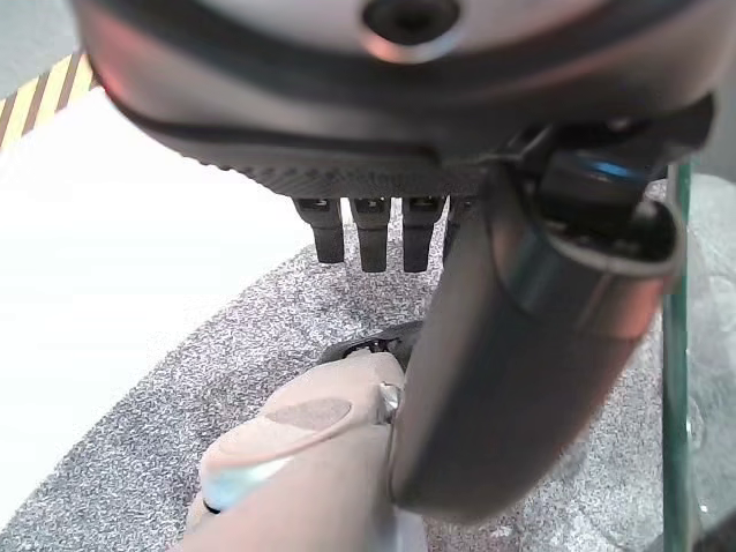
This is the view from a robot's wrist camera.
1. how far is it the surface at (489, 356) to the surface at (449, 367)
1.0 centimeters
2. Quick one: depth of the surface at (613, 321)?
5.2 centimeters
3. In the actual world, the surface at (630, 97) is how far from the surface at (195, 136)?
6.9 centimeters
4. Work out how much farther the surface at (103, 355) lies from the camera than the surface at (489, 356) does.
39.8 centimeters
5. I'd like the distance from the camera to the surface at (490, 382).
6.2 centimeters
6. The surface at (449, 367) — depth?
6.7 centimeters
7. How far back from the lens is the surface at (195, 136)?
6.3 centimeters
8. How far away does the surface at (630, 97) sit from the point where this was shot?
5.0 centimeters
